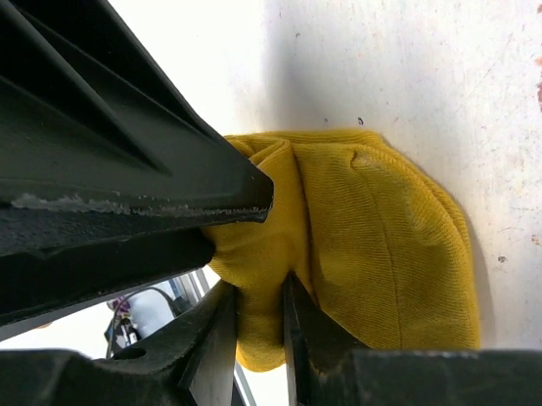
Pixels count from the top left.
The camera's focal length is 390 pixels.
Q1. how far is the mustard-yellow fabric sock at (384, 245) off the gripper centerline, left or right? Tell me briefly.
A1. I'd say 37 millimeters right.

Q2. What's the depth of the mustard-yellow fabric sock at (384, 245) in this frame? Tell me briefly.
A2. It's 111 millimeters away.

